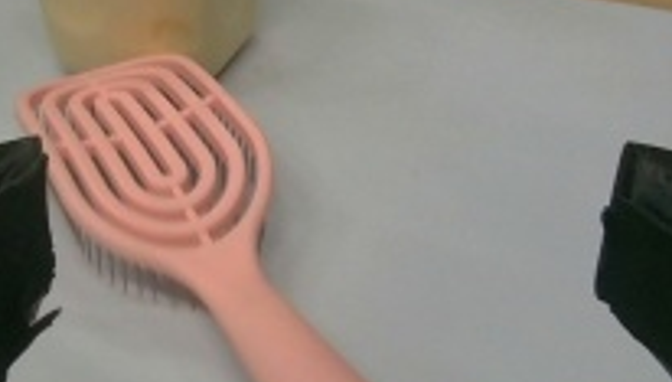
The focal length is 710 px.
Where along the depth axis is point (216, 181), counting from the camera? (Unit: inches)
9.3 in

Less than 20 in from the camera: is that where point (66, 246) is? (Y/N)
Y

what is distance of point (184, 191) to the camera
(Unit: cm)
23.2 cm

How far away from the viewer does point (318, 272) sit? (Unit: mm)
245 mm

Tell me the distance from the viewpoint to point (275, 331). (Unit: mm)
197 mm

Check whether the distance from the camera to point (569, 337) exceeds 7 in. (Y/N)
Y

